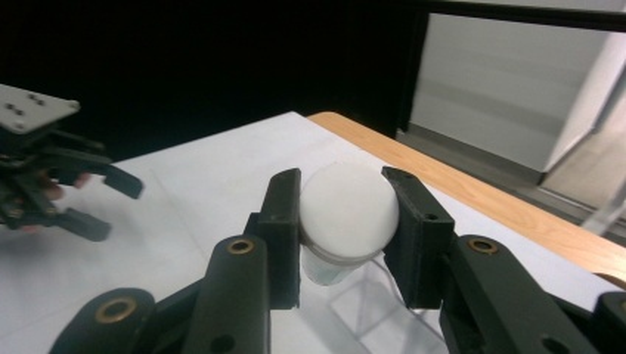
please estimate depth for the spot at pixel <409, 162>
[cm] Just the number.
=> 53.0
What's the camera depth reading for the spot at pixel <223, 167> (cm)? Just the number.
=> 48.6
Need depth of the spot at pixel <622, 232> from the camera. [cm] Just the number.
=> 112.7
Give me the range from the camera to the spot at pixel <306, 155>. [cm] Just the number.
=> 51.3
camera to the spot at pixel <107, 86> distance pls
[cm] Just the number.
=> 78.6
So how far away from us is the spot at pixel <146, 224> in this picture (cm)? Just the number.
=> 38.0
What's the distance to the spot at pixel <386, 86> from the camera position (cm)? Just the number.
=> 132.8
How far is the spot at pixel <146, 224> from the spot at pixel <622, 232> (cm)? Just the number.
=> 149.7
